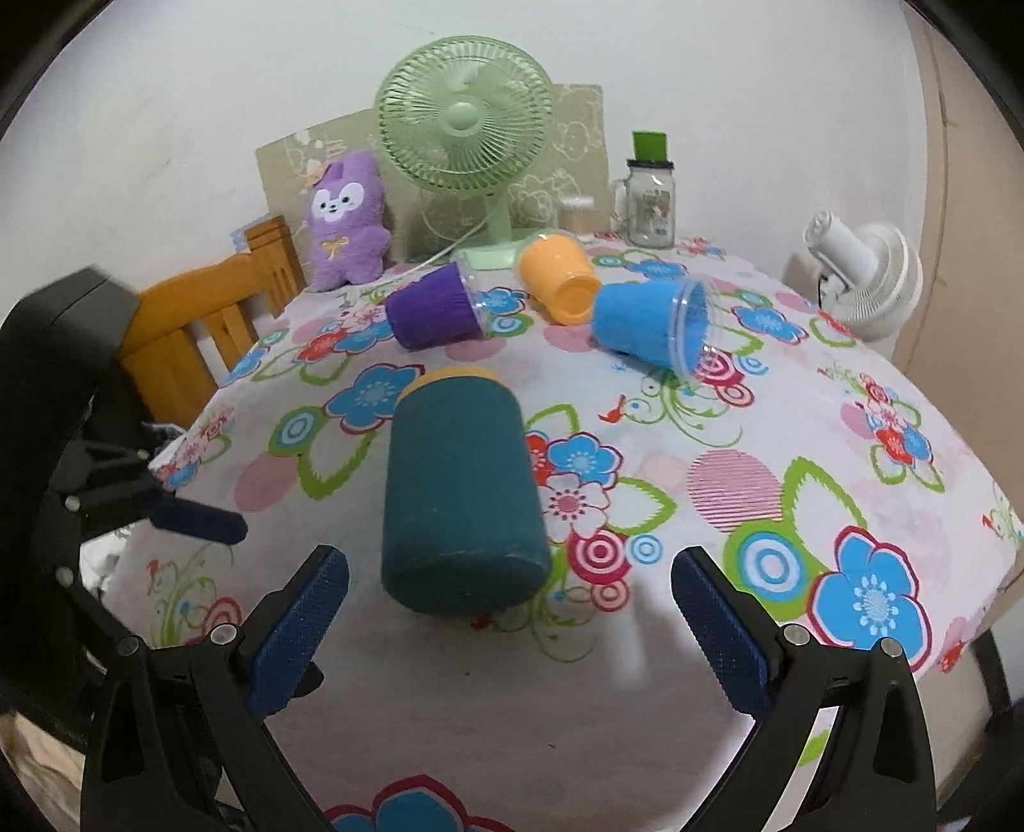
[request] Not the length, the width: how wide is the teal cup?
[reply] Somewhere near 6.0 cm.
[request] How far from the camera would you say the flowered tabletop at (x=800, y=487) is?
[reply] 17.7 cm or so.
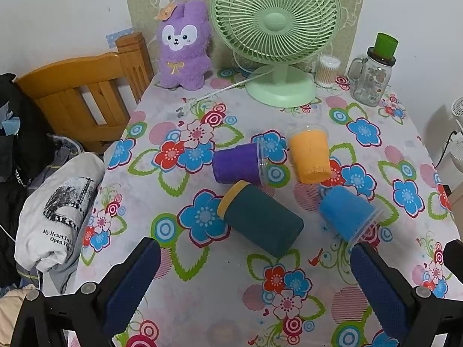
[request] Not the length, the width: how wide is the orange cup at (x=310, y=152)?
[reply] Somewhere near 6.3 cm.
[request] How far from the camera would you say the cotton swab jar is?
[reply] 51.7 cm or so.
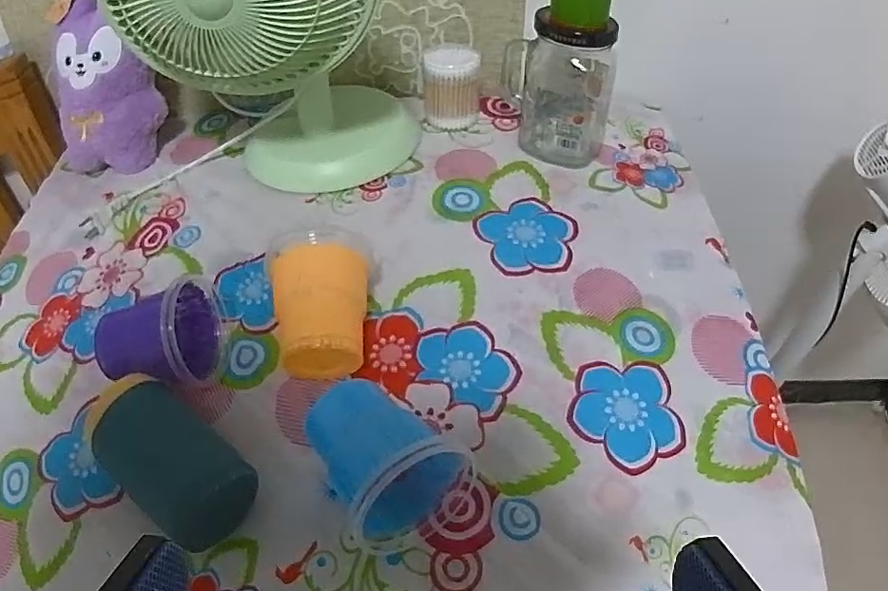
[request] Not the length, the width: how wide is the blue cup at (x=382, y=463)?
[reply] Somewhere near 6.1 cm.
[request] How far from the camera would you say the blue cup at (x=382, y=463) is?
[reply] 28.4 cm or so.
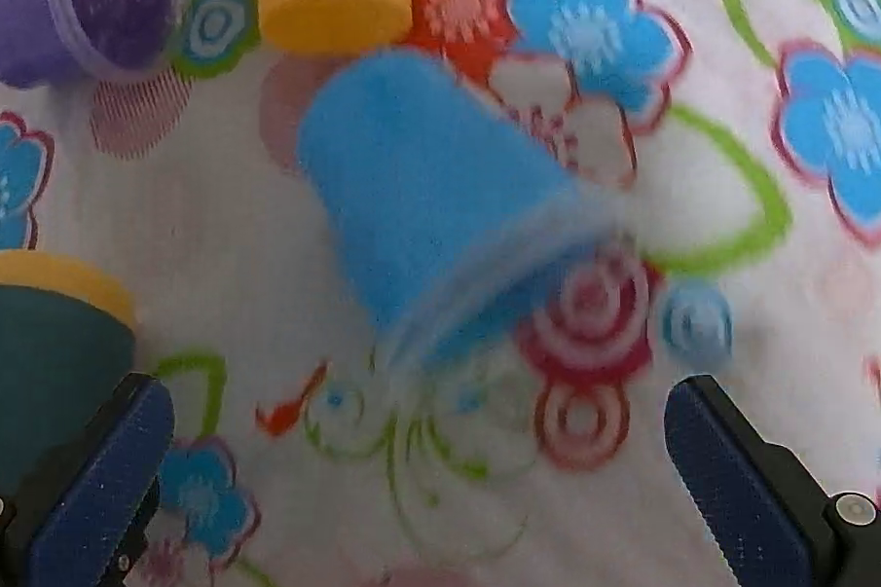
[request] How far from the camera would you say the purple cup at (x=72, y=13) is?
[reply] 17.7 cm or so.
